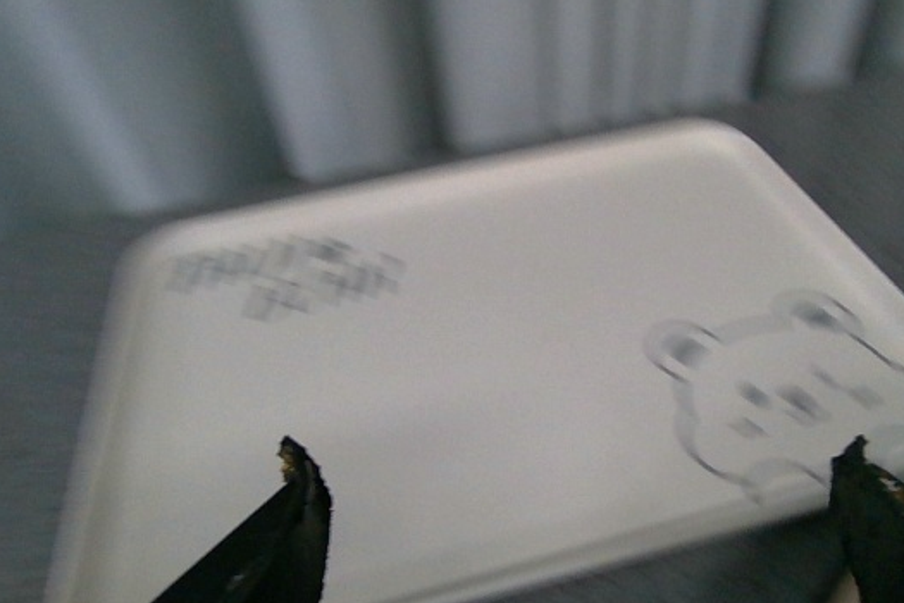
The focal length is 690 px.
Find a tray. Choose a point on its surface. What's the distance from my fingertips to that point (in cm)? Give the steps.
Where the fingertips would meet: at (567, 482), depth ≈ 10.2 cm
Tray: at (613, 383), depth ≈ 32.1 cm
Forward = object depth - fingertip depth = 32.1 - 10.2 = 21.9 cm
Right of the fingertips ≈ 4.1 cm
Down from the fingertips ≈ 0.0 cm
Total distance = √(forward² + right² + down²) = √(21.9² + 4.1² + 0.0²) = 22.3 cm
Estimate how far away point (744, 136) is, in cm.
46.4
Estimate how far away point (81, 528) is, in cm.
27.5
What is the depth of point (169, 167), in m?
0.45
